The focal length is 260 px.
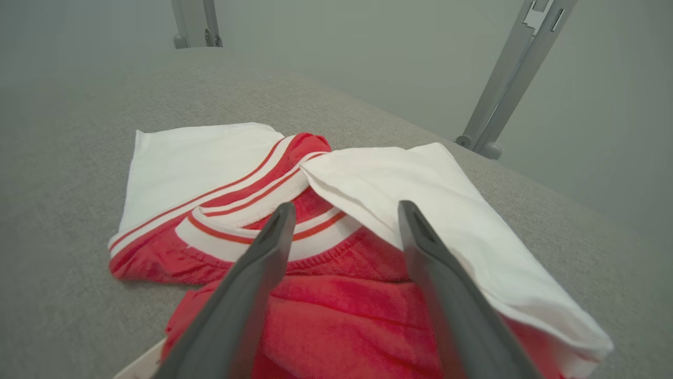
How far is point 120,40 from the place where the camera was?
771mm

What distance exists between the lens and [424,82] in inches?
23.45

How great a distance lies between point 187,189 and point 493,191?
0.280 m

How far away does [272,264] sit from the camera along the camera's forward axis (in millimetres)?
82

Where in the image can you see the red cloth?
(342, 306)

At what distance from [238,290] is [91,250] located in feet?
0.545

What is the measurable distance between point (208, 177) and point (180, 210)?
4.3 cm

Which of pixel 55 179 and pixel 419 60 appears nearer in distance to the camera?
pixel 55 179

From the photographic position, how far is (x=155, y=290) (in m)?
0.149

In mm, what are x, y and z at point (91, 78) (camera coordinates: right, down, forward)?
(-345, -156, 350)

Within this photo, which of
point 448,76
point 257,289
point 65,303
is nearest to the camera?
point 257,289

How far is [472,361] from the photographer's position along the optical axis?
5.5 centimetres

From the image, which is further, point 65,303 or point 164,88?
point 164,88

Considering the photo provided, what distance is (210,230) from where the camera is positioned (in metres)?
0.152

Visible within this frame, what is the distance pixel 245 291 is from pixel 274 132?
8.97 inches

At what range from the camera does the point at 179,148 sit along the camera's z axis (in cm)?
23.9

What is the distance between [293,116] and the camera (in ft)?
1.040

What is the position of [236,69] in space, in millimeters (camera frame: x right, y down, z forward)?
(-163, -197, 425)
